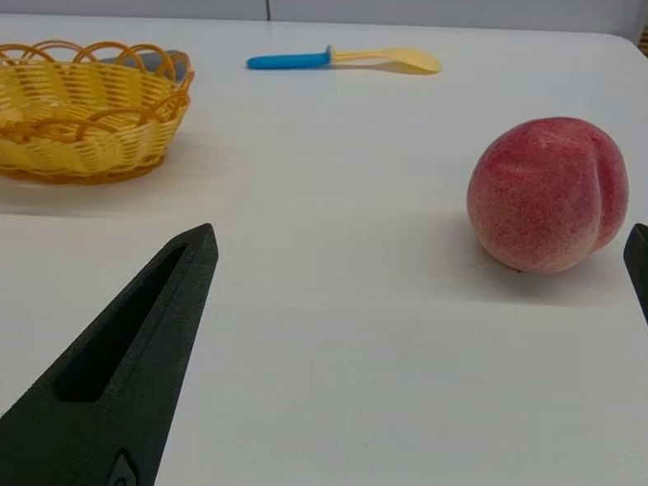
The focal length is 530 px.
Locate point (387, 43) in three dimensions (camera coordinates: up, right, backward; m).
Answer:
(0.222, 0.072, -0.593)

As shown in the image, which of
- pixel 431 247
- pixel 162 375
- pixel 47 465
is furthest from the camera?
pixel 431 247

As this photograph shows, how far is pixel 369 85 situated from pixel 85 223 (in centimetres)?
28.1

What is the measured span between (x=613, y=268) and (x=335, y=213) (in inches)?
7.16

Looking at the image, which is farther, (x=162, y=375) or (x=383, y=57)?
(x=383, y=57)

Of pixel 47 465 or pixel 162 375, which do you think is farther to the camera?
pixel 162 375

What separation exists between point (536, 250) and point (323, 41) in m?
0.41

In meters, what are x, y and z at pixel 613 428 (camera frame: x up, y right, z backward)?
(-0.089, 0.138, -0.237)

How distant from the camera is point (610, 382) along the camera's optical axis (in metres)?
0.25

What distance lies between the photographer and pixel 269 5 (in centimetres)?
64.2

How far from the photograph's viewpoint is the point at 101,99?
1.463 feet

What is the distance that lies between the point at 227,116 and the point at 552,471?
0.37 metres

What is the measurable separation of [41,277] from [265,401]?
0.544 ft

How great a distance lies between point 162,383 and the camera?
3.89 inches

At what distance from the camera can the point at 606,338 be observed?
274 mm

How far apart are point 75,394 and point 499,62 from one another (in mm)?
545

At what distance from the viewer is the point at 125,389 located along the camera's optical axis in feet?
0.28

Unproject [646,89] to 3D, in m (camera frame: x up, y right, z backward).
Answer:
(0.150, 0.313, -0.492)

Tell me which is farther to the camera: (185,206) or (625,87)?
(625,87)

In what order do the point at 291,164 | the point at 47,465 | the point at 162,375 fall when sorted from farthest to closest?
the point at 291,164, the point at 162,375, the point at 47,465

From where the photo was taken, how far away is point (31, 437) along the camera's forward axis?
0.251 ft

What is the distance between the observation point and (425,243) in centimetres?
33.7

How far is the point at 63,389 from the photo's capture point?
0.281 feet
